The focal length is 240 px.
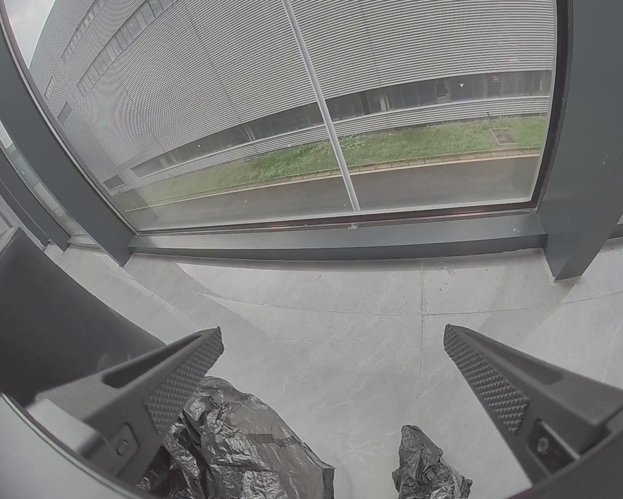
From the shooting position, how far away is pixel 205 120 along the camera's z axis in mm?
432

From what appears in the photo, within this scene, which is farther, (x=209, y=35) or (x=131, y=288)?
(x=131, y=288)

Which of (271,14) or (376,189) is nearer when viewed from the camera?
(271,14)

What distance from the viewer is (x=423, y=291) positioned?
420 millimetres

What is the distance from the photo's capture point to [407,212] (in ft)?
1.56

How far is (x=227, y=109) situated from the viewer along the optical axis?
40.5cm

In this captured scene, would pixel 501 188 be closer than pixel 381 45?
No

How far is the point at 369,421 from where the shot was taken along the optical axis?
33.1 cm

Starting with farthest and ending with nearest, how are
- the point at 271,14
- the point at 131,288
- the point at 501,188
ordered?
the point at 131,288 → the point at 501,188 → the point at 271,14

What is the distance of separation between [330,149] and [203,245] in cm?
48.2

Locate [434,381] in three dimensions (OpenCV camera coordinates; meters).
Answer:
(0.186, 0.212, 0.328)

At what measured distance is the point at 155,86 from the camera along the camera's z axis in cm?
38.7

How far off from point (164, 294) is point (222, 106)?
581mm

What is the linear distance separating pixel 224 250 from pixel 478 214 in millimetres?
632

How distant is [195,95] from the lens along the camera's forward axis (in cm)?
38.9

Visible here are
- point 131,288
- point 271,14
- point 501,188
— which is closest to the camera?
point 271,14

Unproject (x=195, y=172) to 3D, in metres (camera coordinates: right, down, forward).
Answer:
(-0.302, -0.189, 0.560)

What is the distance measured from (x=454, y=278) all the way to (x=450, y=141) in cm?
25.1

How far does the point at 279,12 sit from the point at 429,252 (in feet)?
1.63

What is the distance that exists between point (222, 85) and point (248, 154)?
0.15 metres

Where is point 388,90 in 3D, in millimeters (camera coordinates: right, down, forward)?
(119, -245, 309)

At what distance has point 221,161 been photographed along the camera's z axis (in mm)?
513

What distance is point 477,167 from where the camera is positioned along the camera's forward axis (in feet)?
1.18
